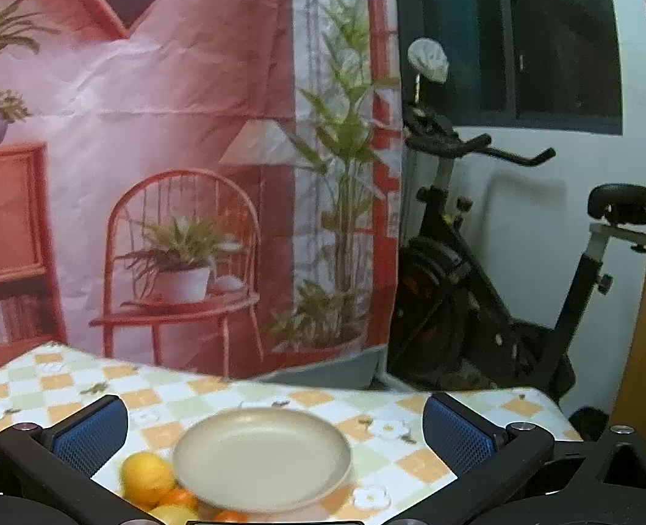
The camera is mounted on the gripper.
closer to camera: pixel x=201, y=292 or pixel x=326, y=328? pixel x=201, y=292
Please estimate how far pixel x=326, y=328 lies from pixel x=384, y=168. 0.53 m
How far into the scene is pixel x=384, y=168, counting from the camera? 1.41 m
